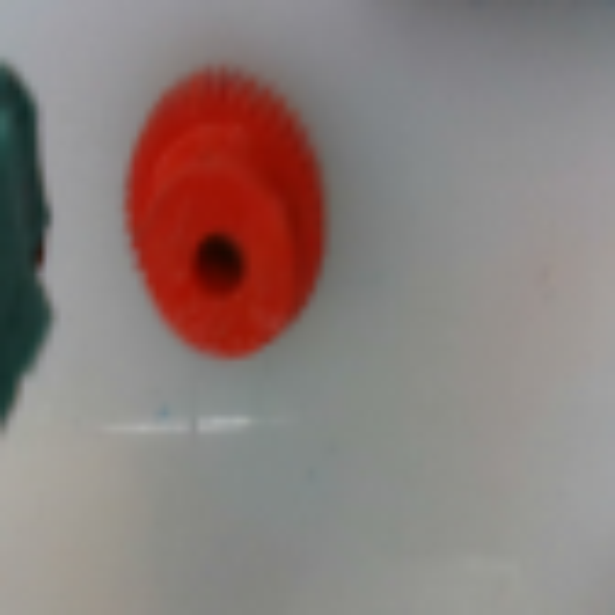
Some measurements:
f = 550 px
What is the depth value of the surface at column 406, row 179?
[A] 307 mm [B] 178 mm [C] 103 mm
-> [A]
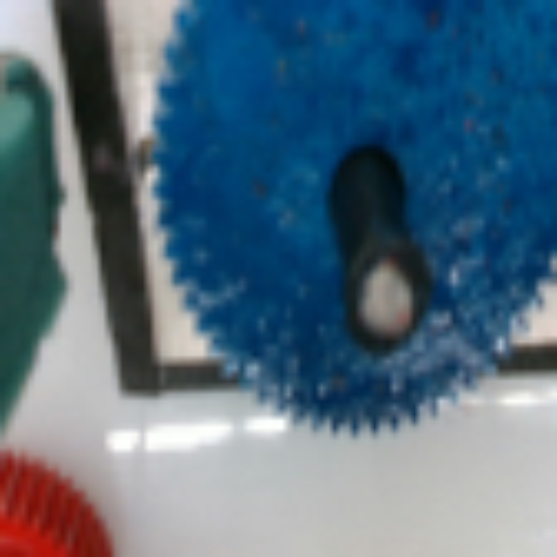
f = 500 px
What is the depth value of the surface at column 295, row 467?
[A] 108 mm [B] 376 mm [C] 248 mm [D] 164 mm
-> [B]
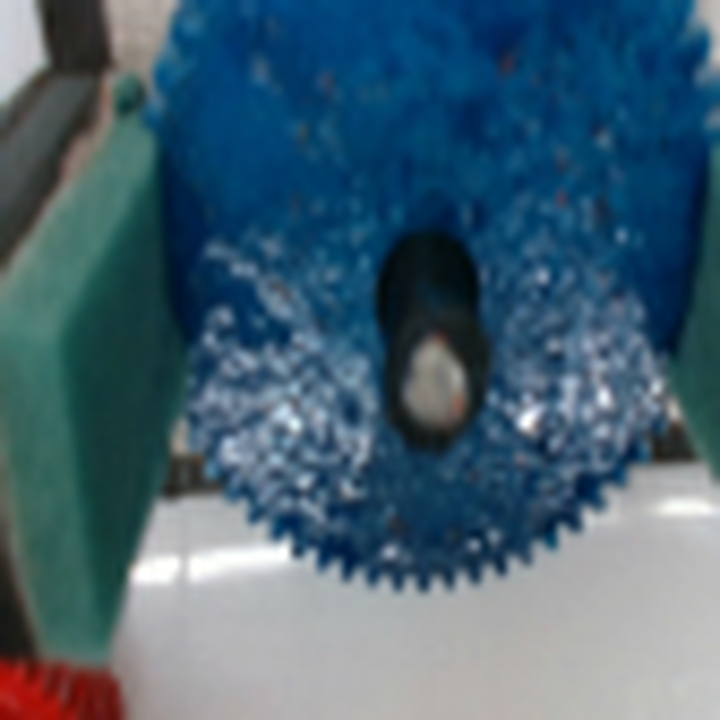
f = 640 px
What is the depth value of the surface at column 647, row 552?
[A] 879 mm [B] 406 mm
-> [B]
